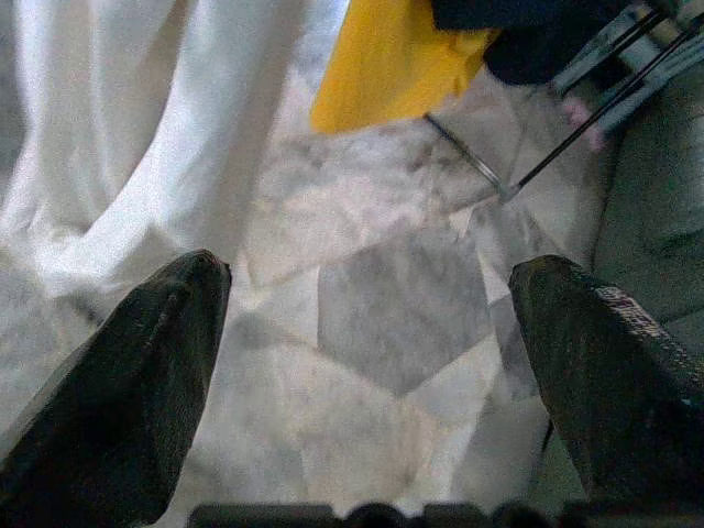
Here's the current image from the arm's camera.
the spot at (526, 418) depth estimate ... 90 cm
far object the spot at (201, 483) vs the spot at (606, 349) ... The spot at (201, 483)
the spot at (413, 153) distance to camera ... 109 cm
